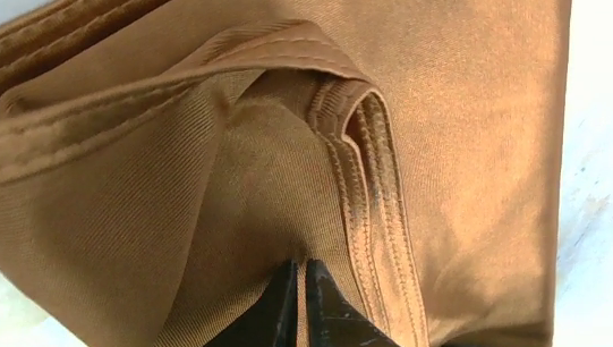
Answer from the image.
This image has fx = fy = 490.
[INFO] the spot at x=173, y=178 depth from viewpoint: 11.1 centimeters.
[INFO] the spot at x=365, y=220 depth estimate: 14.8 centimeters.
[INFO] more remote of the spot at x=351, y=129 and the spot at x=104, y=30: The spot at x=351, y=129.
